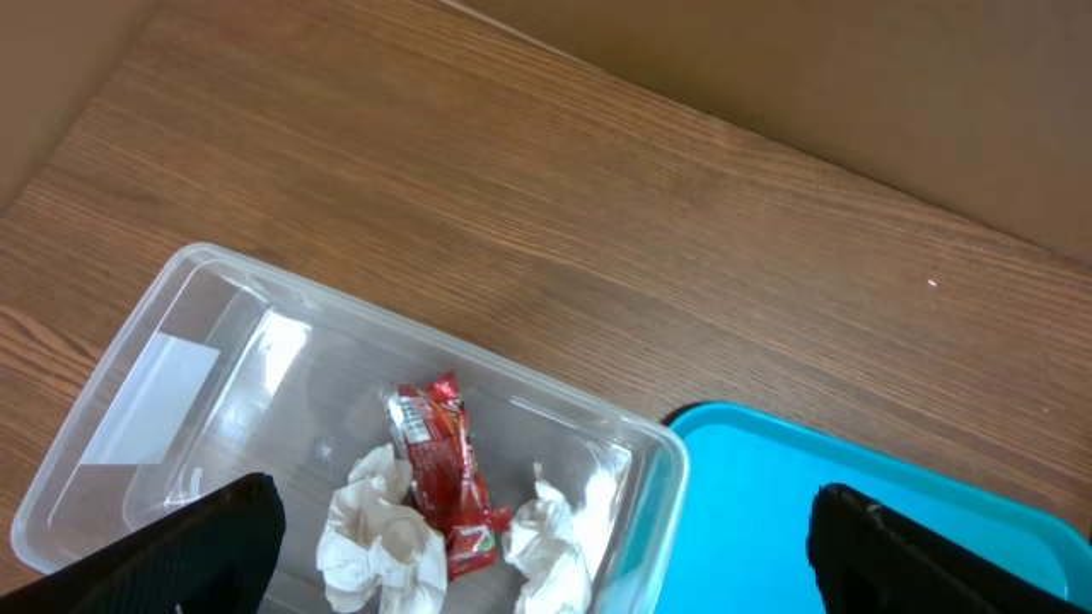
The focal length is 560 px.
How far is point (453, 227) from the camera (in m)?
0.437
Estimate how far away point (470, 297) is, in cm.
42.2
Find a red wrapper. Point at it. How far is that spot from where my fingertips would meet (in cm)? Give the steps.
Where the fingertips would meet: at (542, 504), depth ~ 9.5 cm
Red wrapper: at (430, 428), depth ~ 36.0 cm
Forward = object depth - fingertip depth = 36.0 - 9.5 = 26.5 cm
Right of the fingertips ~ -7.5 cm
Down from the fingertips ~ 4.4 cm
Total distance = sqrt(forward**2 + right**2 + down**2) = sqrt(26.5**2 + (-7.5)**2 + 4.4**2) = 27.9 cm
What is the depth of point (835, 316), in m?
0.421
